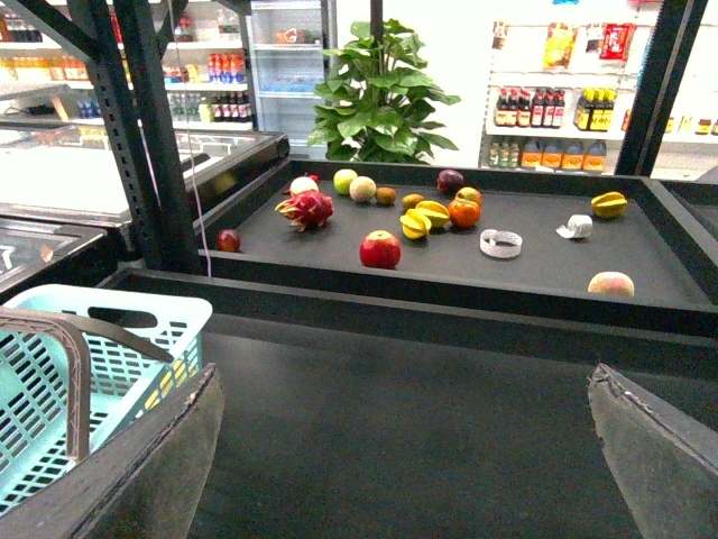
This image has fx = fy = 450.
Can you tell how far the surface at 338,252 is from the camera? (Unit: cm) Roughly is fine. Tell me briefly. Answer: About 115 centimetres.
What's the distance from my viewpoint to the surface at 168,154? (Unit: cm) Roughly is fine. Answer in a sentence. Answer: The depth is 84 centimetres.
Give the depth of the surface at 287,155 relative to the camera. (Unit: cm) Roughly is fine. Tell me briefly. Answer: About 168 centimetres.
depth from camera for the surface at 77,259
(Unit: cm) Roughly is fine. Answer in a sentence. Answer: It's 84 centimetres away.
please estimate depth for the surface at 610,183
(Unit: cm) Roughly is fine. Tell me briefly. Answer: Somewhere near 142 centimetres.
